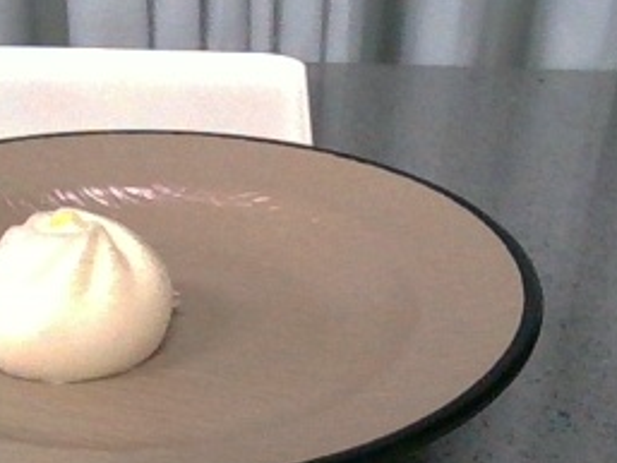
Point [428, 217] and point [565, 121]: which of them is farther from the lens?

Point [565, 121]

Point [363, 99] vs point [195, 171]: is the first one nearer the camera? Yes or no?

No

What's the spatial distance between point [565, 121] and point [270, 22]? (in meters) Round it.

0.22 meters

